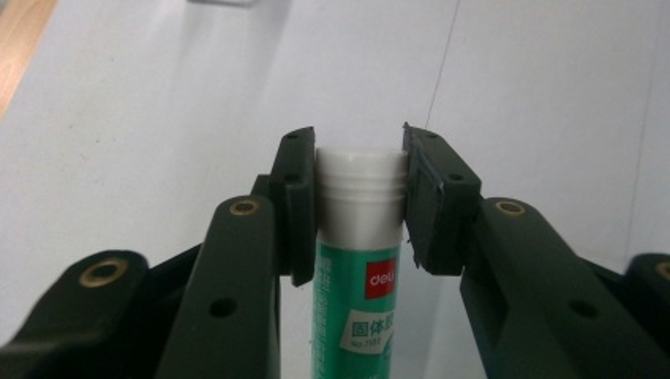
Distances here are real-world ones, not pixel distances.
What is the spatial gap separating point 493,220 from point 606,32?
0.16 meters

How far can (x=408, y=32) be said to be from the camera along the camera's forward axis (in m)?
0.19

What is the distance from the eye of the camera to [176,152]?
0.21m

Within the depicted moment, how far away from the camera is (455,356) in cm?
15.0

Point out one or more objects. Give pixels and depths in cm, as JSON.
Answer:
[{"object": "glue stick", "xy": [359, 229], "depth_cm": 9.9}]

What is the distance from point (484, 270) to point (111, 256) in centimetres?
7.6

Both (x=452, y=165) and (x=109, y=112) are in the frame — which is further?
(x=109, y=112)

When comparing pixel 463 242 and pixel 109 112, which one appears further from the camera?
pixel 109 112

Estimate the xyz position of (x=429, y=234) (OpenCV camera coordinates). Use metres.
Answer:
(0.023, 0.011, 0.085)

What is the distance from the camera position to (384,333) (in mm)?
108

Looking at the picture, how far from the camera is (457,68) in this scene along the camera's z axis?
0.18 meters

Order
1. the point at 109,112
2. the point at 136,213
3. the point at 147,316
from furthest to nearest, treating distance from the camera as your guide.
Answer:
the point at 109,112 → the point at 136,213 → the point at 147,316

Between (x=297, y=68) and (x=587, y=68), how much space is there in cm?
15.1

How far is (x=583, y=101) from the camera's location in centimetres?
16.3

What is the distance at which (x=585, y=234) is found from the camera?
15.0 cm

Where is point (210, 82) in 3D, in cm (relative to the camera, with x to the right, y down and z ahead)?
(-7.9, -6.8, 21.8)

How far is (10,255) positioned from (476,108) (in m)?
0.30

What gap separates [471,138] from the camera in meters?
0.17
